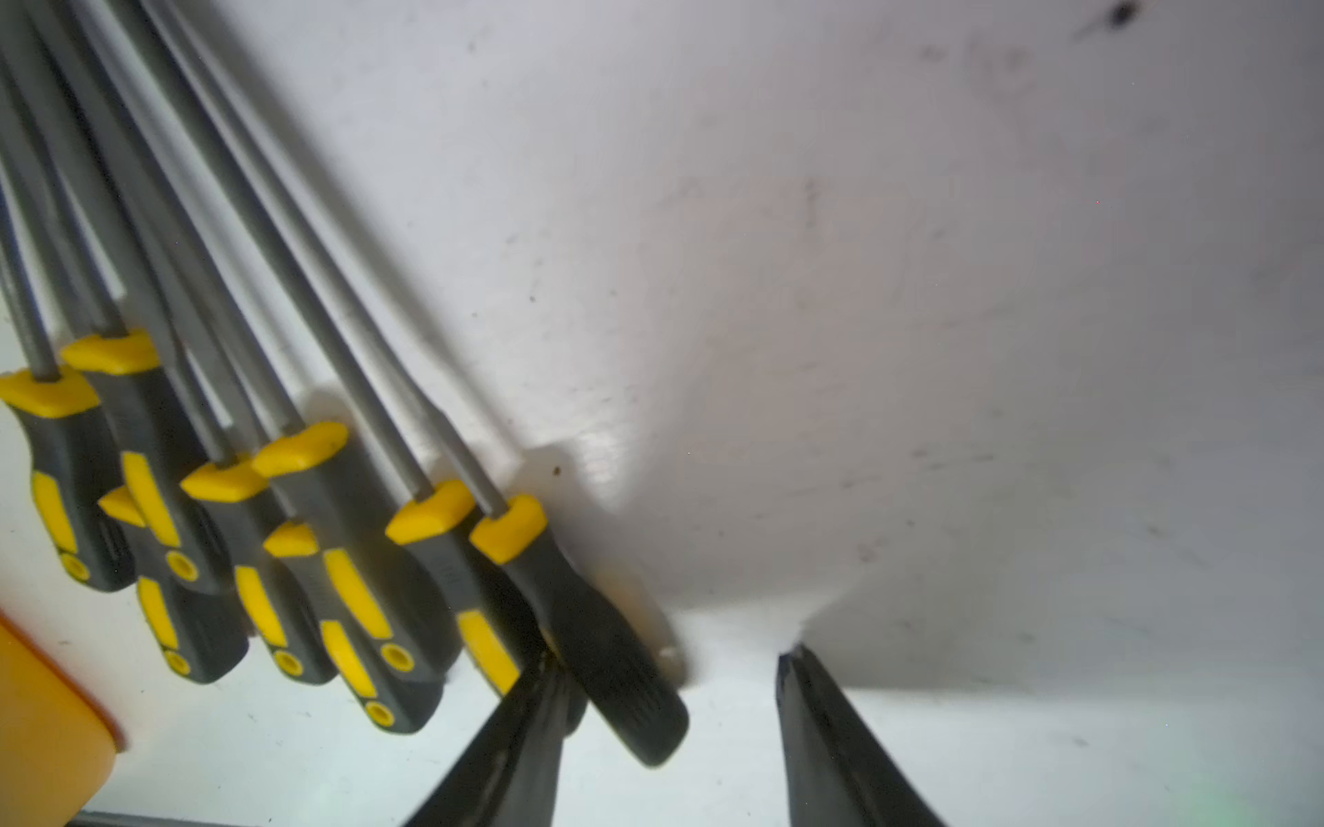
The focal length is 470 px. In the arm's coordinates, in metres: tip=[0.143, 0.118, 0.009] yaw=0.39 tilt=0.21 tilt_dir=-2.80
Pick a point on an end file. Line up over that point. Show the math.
End file: at (574, 608)
Spot straight below the gripper: (674, 641)
Gap right in the picture: about -0.019 m
Gap up in the picture: about 0.013 m
Picture right, in the arm's axes = (cos(yaw), sin(yaw)) = (cos(0.39), sin(0.39)) = (0.925, 0.380)
Picture up, in the arm's axes = (-sin(yaw), cos(yaw)) = (-0.380, 0.925)
Move = gap right * picture right + gap up * picture up = -0.019 * (0.925, 0.380) + 0.013 * (-0.380, 0.925) = (-0.023, 0.005) m
Goal = tip + move = (0.143, 0.118) + (-0.023, 0.005) = (0.120, 0.123) m
Length of the move = sqrt((-0.023)^2 + 0.005^2) = 0.024 m
Lined up to begin with (within 0.02 m)? 0.024 >= 0.02, so no
